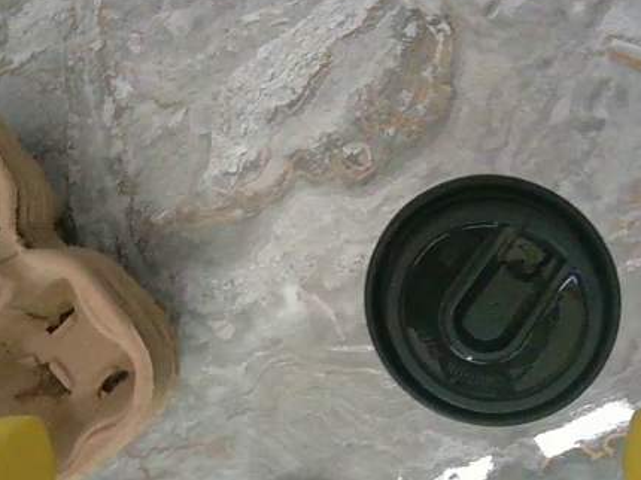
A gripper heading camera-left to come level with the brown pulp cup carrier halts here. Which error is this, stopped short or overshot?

stopped short

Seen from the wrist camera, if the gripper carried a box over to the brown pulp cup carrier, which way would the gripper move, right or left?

left

